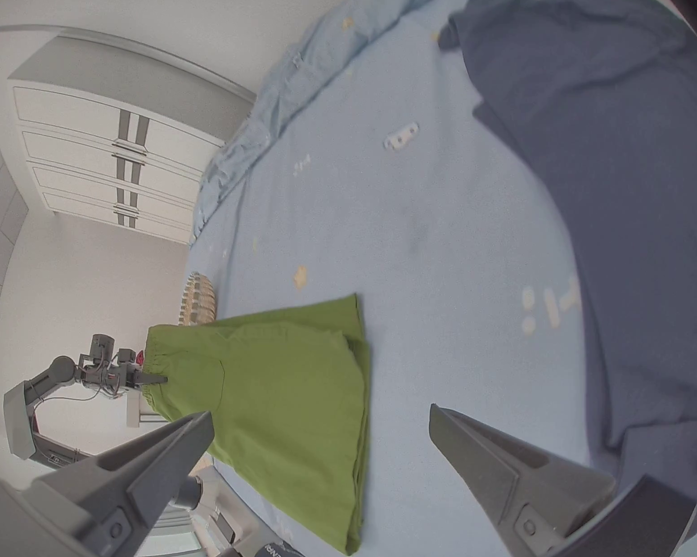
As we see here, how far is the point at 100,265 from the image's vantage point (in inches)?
66.68

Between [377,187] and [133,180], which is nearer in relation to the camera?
[377,187]

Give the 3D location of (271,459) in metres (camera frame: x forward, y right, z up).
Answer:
(0.256, -0.102, -0.253)

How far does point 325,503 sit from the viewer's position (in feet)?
0.63

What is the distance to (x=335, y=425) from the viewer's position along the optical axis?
22.9 centimetres

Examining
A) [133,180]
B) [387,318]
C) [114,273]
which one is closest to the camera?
[387,318]

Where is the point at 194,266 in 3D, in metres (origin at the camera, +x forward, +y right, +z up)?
(1.015, -0.768, 0.075)

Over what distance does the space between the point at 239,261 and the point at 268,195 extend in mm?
178

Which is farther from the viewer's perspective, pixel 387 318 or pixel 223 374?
pixel 223 374

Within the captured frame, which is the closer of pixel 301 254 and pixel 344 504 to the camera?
pixel 344 504

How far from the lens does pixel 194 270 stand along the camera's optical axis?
973 mm

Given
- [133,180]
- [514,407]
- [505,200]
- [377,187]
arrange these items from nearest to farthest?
1. [514,407]
2. [505,200]
3. [377,187]
4. [133,180]

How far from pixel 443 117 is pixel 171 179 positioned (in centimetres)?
182.1

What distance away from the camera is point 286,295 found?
0.36 meters

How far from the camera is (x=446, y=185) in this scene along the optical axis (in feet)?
0.73

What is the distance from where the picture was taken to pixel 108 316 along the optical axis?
1817 mm

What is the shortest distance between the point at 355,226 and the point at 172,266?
9.493 ft

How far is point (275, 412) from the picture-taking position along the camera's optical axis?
291mm

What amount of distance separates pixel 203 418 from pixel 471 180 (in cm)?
26.4

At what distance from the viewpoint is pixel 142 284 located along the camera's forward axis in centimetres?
209.1

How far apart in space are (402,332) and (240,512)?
0.46 m

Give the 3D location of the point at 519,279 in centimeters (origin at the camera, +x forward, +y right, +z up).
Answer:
(16.0, 13.1, 0.2)

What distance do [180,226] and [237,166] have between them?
1.70m
